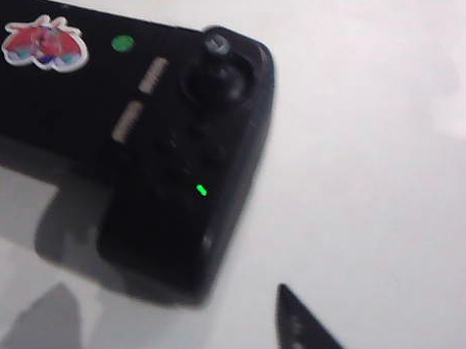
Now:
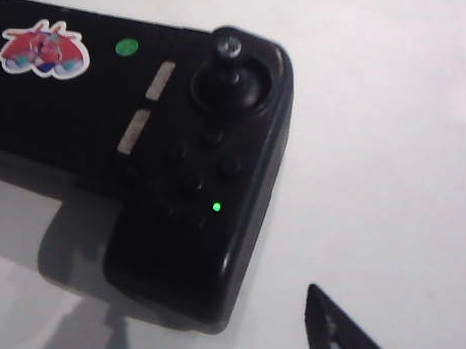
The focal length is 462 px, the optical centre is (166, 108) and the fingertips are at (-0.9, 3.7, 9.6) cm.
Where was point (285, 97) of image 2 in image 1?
[266, 91]
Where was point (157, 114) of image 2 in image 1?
[149, 106]
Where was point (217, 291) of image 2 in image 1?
[199, 266]
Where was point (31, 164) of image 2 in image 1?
[30, 150]
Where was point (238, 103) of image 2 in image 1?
[223, 97]
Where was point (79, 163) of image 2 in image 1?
[75, 149]
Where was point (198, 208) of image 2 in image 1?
[184, 191]
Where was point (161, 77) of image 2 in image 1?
[153, 71]
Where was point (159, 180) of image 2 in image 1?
[150, 165]
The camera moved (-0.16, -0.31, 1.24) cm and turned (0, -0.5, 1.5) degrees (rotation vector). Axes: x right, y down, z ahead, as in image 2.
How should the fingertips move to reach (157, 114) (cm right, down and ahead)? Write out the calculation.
In image 1: (149, 106)
Lens distortion: small
Corrected for the turn = (149, 106) rotated by (0, 0.5, -1.5) degrees = (153, 106)
Shift in y = 106 − 114 = -8 px, too small to triangulate
Depth ≈ 16.7 cm
Right of the camera = (x − centre x) × depth / focal length = (157 − 166) × 16.7 / 462 = -0.3 cm
Down from the camera = (y − centre y) × depth / focal length = (114 − 108) × 16.7 / 462 = 0.2 cm
From the fingertips = (right, down, depth) − fingertips = (-0.3, 0.2, 16.7) − (-0.9, 3.7, 9.6) = (0.6, -3.5, 7.1) cm
Would closing now pinch that exact spot? no
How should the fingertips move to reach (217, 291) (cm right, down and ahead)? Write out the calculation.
In image 1: (199, 266)
Lens distortion: small
Corrected for the turn = (199, 266) rotated by (0, 0.5, -1.5) degrees = (207, 265)
Shift in y = 265 − 291 = -26 px
Pixels from centre = 265 − 108 = 157 px
Depth = (focal length × move down − pixels from centre × move ahead) / shift = (462 × (-0.31) − 157 × 1.24) / (-26) = (-143.22 − 194.68) / (-26) = -337.9 / (-26) = 13.0 cm
Right of the camera = (x − centre x) × depth / focal length = (217 − 166) × 13.0 / 462 = 1.4 cm
Down from the camera = (y − centre y) × depth / focal length = (291 − 108) × 13.0 / 462 = 5.1 cm
From the fingertips = (right, down, depth) − fingertips = (1.4, 5.1, 13.0) − (-0.9, 3.7, 9.6) = (2.3, 1.4, 3.4) cm
Would closing now pinch that exact spot? no
